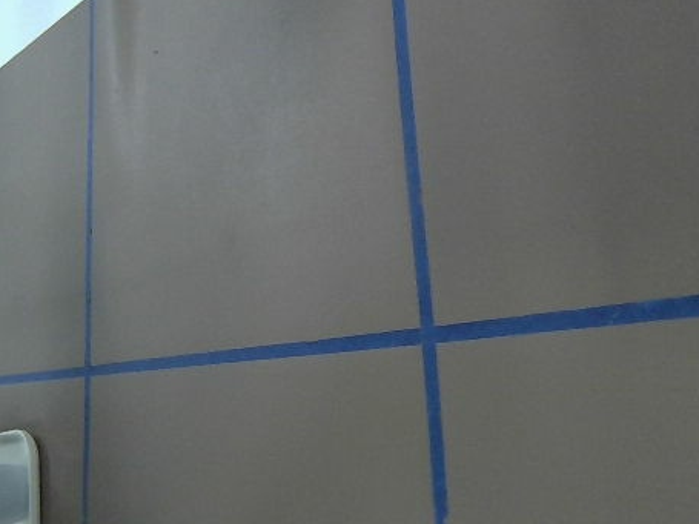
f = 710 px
Query: Work out how far the point at (x=206, y=381) is from the camera's viewpoint. Answer in a sentence.
Result: I'd estimate 55.0 cm.
Query: I need to know which of the point at (x=676, y=20) and the point at (x=501, y=39) is farther from the camera. Tell me briefly.
Result: Farther: the point at (x=501, y=39)
Query: How far from the camera would you say the point at (x=343, y=332) is? Answer in a sentence.
Result: Its depth is about 45.9 cm.
Query: Find the distance between the point at (x=661, y=65) and the camera. Answer in a sentence.
Result: It's 34.3 cm away.
Query: Looking from the camera, how much further away is the point at (x=286, y=328) than the point at (x=527, y=510)? Tell me briefly.
Result: Something like 13.1 cm.
Query: How far off is the point at (x=676, y=20) from the point at (x=661, y=65)? Tell me briefly.
Result: Roughly 2.1 cm in a straight line.
